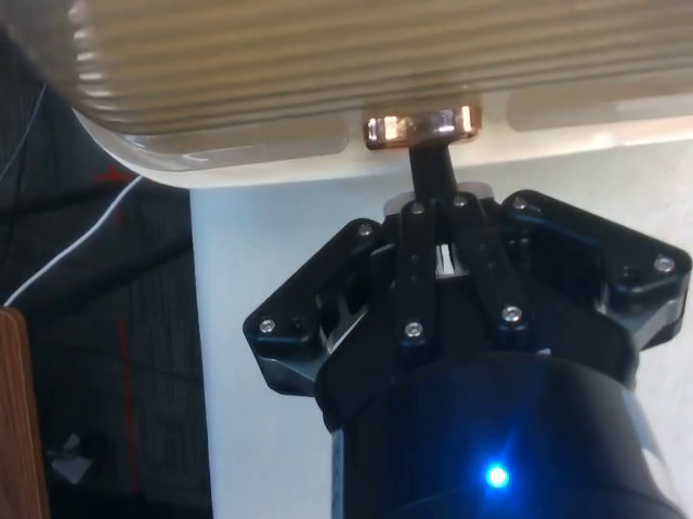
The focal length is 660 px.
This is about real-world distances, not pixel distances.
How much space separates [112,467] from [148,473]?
0.325 ft

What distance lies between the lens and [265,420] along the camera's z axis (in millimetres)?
525

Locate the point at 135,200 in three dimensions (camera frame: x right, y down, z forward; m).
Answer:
(-0.441, -0.147, 1.373)

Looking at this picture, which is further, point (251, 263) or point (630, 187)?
point (251, 263)

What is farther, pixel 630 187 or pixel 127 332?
pixel 127 332

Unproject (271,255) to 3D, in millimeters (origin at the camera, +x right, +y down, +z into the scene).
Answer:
(-57, -11, 483)

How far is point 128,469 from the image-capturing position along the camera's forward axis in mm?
1628

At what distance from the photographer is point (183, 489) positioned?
63.20 inches

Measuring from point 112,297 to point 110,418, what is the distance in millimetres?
316

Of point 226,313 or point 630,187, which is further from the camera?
point 226,313

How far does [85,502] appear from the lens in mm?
1685

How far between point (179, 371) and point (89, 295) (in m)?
0.827

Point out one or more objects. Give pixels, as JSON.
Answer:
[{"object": "small copper handle", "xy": [420, 127]}, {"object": "box", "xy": [325, 65]}]

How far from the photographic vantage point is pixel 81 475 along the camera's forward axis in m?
1.637

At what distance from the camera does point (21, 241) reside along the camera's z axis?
1.458 metres

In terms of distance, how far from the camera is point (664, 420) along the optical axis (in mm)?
453

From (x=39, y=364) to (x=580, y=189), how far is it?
1495mm

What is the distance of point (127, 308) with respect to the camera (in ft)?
4.893
